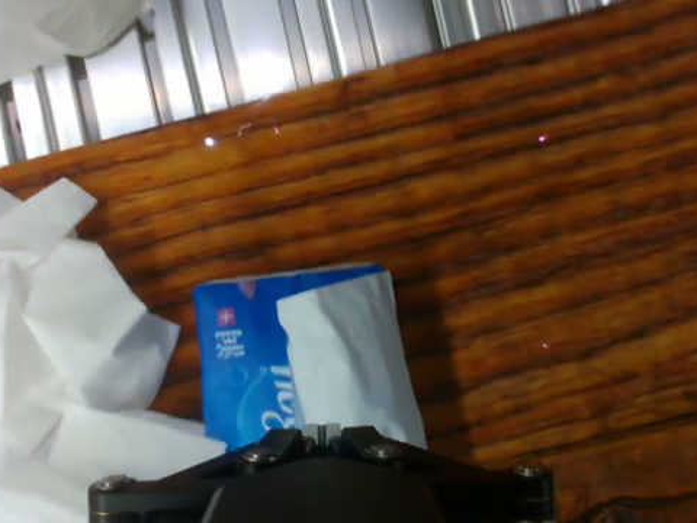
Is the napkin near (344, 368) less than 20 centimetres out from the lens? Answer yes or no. no
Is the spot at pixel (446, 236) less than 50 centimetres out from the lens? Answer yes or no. yes
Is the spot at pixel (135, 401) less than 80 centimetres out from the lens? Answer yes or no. yes
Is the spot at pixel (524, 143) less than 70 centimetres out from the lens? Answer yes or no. yes
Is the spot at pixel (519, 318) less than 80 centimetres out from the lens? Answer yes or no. yes
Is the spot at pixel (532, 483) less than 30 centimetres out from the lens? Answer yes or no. yes
